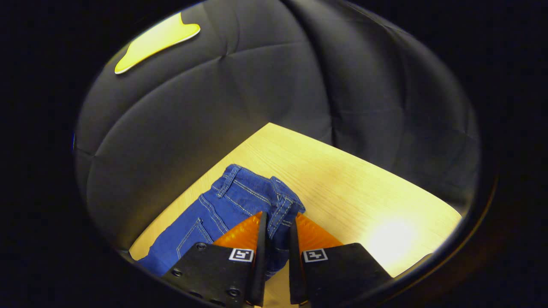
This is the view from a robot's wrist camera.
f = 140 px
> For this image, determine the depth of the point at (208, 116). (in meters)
Approx. 0.264 m.
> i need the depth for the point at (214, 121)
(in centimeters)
Approx. 28.2 cm.
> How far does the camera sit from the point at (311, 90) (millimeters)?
Approx. 430 mm.
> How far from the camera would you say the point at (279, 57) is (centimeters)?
Approx. 26.8 cm.
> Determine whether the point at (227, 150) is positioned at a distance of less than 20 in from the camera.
Yep.
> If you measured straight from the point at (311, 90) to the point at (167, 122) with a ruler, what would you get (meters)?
Approx. 0.460 m.
